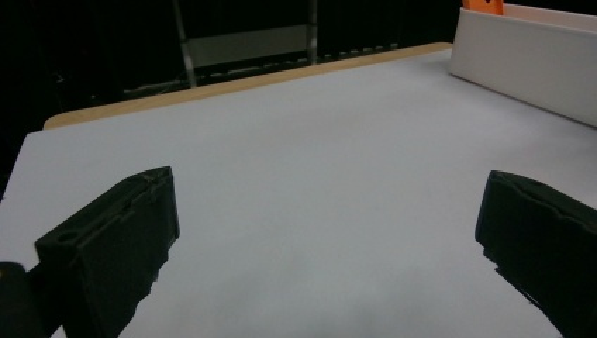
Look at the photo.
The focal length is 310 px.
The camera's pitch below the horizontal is 37°.
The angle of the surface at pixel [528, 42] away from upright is 2°.
